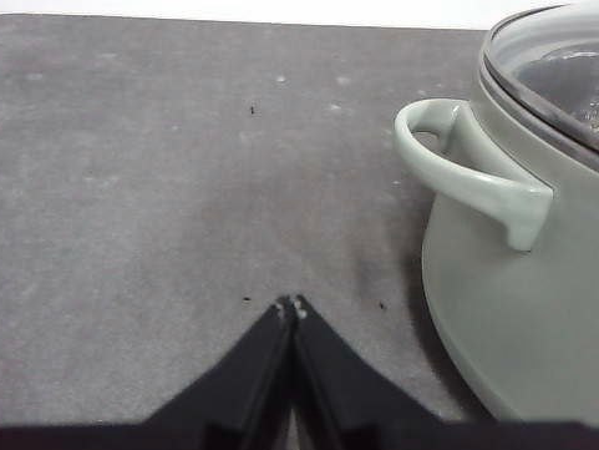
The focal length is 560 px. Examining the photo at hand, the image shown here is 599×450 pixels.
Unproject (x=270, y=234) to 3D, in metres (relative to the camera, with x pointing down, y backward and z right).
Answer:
(0.006, -0.360, -0.018)

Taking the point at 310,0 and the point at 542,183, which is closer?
the point at 542,183

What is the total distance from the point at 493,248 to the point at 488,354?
1.87 inches

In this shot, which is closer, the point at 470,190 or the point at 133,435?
the point at 133,435

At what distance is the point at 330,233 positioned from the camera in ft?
1.194

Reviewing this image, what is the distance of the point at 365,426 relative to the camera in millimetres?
65

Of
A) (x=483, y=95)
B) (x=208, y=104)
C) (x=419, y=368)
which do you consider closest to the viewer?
(x=483, y=95)

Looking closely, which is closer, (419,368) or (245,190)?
(419,368)

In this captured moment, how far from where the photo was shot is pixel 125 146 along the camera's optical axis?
443mm

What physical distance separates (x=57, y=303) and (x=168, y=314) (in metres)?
0.059

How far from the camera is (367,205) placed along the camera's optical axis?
0.394 meters

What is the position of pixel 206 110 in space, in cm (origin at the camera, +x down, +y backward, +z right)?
(-10.4, -50.7, -8.5)

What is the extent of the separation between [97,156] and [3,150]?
7.2 centimetres

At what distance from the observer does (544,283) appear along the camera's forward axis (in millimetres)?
195

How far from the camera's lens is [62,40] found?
0.638m

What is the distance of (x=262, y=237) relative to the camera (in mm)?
357

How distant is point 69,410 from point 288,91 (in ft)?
1.252

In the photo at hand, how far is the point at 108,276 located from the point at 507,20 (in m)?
0.249

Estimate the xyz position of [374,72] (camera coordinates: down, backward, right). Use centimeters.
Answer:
(-16.4, -60.6, 8.1)

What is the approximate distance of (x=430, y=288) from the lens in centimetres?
27.1

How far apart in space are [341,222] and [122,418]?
7.28 inches

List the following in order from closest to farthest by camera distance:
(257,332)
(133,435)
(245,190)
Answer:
(133,435), (257,332), (245,190)

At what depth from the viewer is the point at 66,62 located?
582 mm
